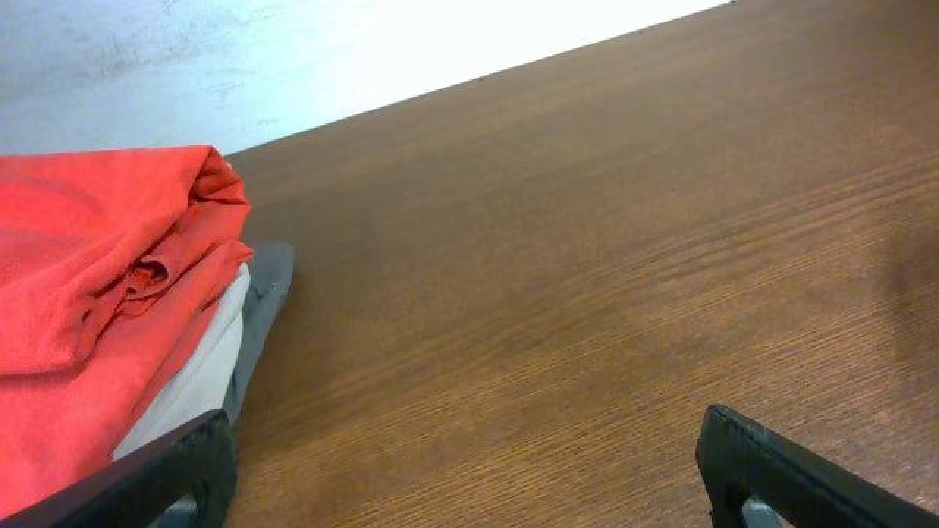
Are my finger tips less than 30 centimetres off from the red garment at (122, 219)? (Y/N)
Y
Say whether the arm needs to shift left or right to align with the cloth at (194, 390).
left
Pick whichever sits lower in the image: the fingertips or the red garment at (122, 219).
the fingertips
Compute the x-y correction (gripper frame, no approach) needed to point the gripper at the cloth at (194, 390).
left 14.0 centimetres / down 9.2 centimetres
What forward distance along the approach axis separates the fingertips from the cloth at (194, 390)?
about 11.7 centimetres
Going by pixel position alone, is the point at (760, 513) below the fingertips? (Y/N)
Y
